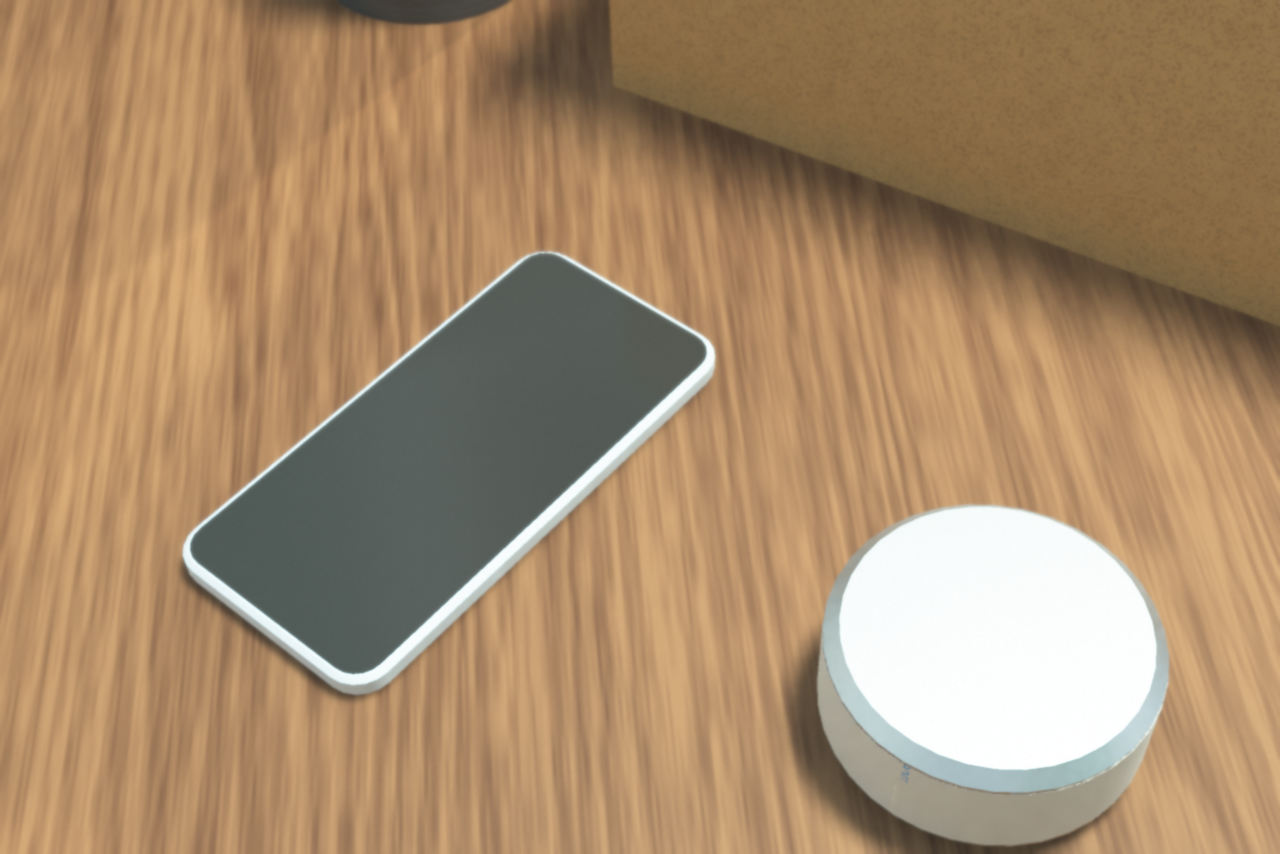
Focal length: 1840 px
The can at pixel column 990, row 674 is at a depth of eighteen inches.
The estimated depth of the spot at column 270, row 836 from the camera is eighteen inches.
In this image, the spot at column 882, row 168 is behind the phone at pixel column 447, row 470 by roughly three inches.
